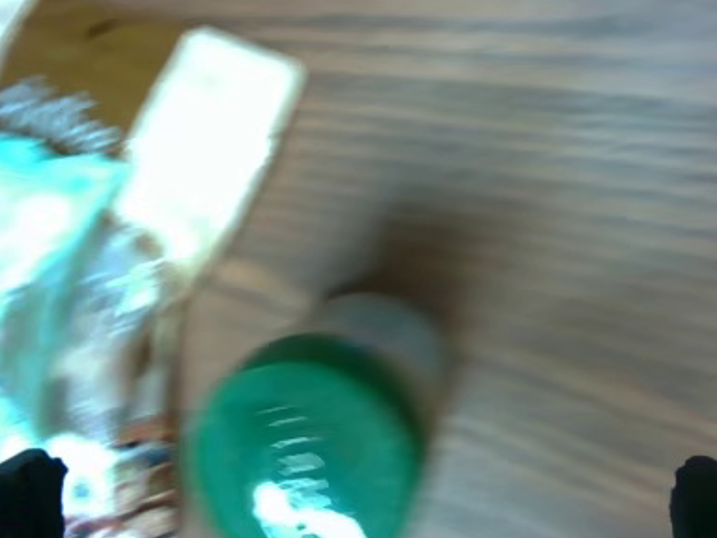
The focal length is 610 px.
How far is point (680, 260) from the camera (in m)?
0.208
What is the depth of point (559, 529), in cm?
23.5
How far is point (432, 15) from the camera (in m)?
0.212
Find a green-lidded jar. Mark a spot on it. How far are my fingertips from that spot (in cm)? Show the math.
Where the fingertips would meet: pixel (381, 485), depth ≈ 9.5 cm
Green-lidded jar: pixel (307, 445), depth ≈ 15.0 cm
Ahead = object depth - fingertip depth = 15.0 - 9.5 = 5.5 cm
Right of the fingertips ≈ -1.9 cm
Down from the fingertips ≈ 1.1 cm
Total distance = sqrt(ahead^2 + right^2 + down^2) = sqrt(5.5^2 + (-1.9)^2 + 1.1^2) = 5.9 cm
